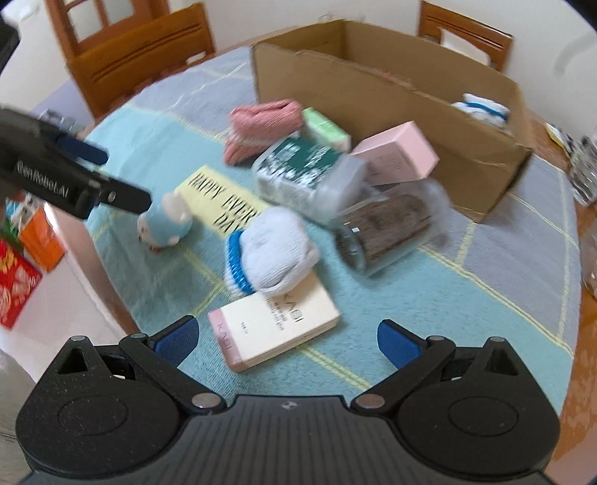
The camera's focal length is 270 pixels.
the white sock at (270, 254) depth (from camera): 0.168 m
camera distance the surface at (162, 143) minus the surface at (424, 133): 0.105 m
the surface at (175, 254) camera distance: 0.226 m
the cream KAGI box at (274, 328) depth (from camera): 0.158 m
lens-to-surface at (98, 300) distance: 0.208 m
the surface at (527, 227) → the cream KAGI box at (274, 328) length: 0.299 m
the surface at (473, 316) depth: 0.189 m
